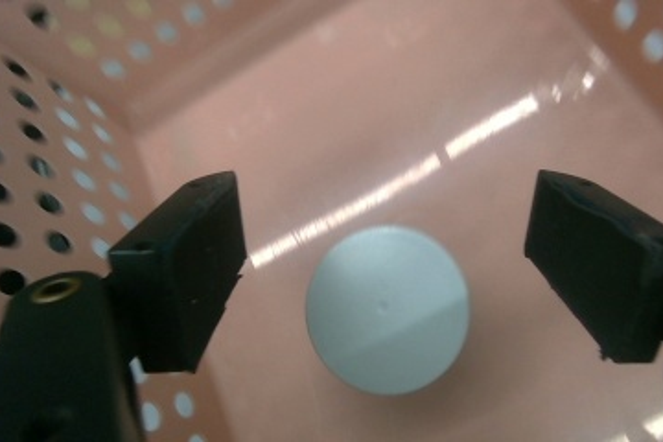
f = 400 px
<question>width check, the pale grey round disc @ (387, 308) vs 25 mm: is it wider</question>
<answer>Yep</answer>
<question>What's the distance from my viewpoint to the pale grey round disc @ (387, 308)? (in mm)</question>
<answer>95 mm</answer>
